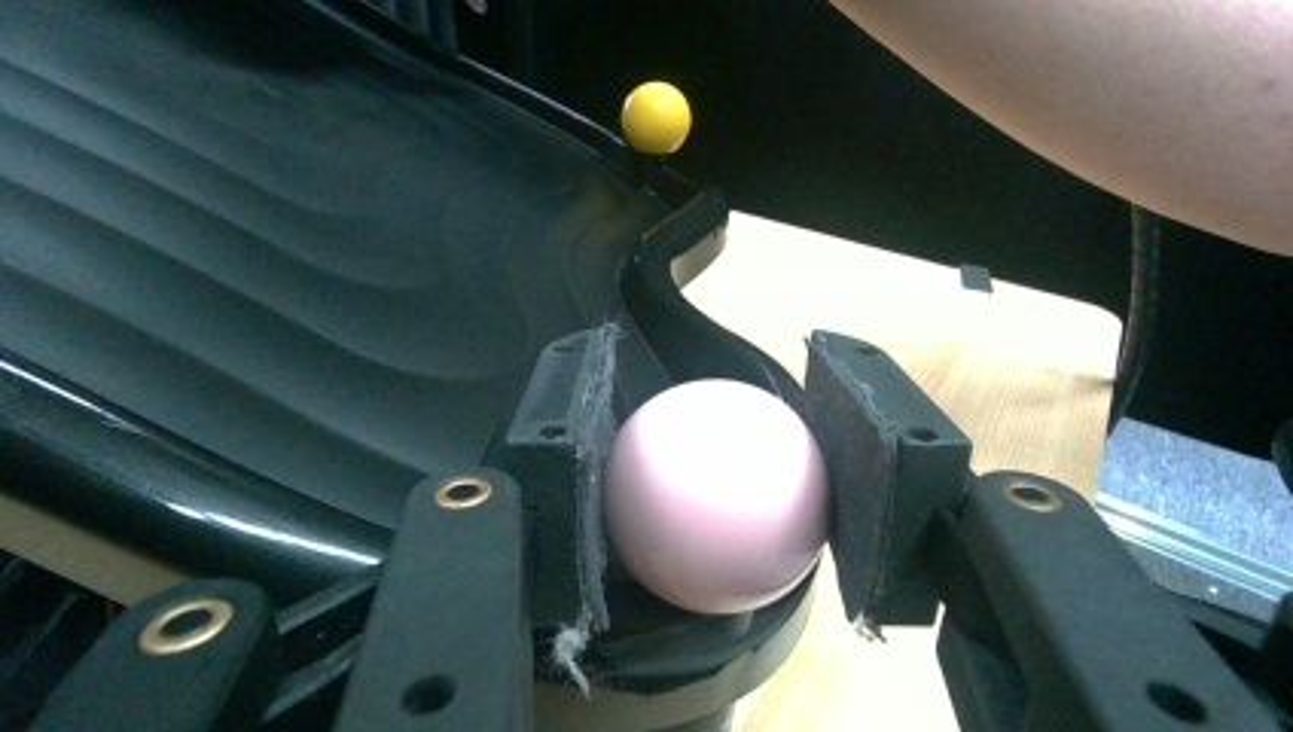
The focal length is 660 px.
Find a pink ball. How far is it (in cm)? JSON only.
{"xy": [715, 471], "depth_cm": 8.9}
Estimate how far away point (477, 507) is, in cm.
7.1
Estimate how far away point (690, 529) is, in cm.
8.7
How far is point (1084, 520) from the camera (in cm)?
6.7
